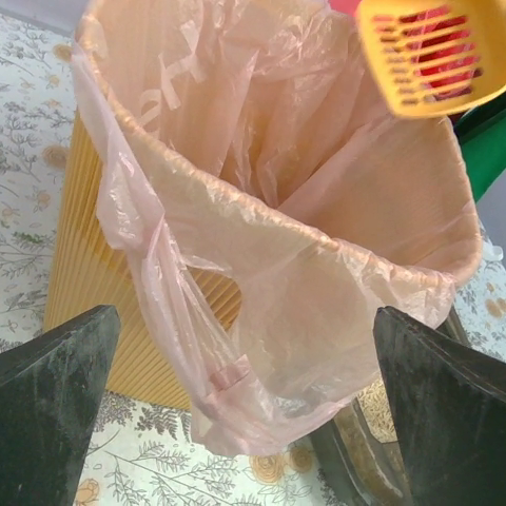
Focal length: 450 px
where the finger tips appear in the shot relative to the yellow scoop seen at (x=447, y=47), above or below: below
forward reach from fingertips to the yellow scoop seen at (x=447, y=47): 26.3 cm
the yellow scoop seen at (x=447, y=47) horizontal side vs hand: right
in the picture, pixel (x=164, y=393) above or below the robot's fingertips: below
